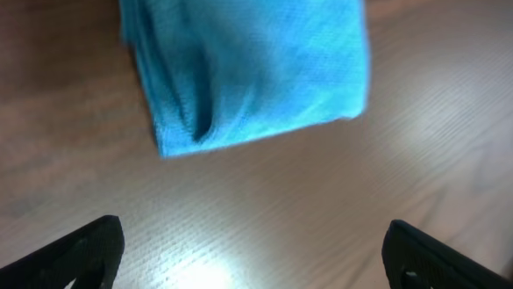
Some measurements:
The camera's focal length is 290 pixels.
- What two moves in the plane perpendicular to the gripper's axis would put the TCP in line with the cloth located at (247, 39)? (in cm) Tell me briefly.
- You'd move 0.1 centimetres to the left and 5.0 centimetres up.
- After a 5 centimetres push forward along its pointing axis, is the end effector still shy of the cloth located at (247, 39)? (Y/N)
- Y
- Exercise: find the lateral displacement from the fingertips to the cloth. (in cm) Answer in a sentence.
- Centering the tool tip on the cloth calls for a sideways translation of 0.1 centimetres to the left.
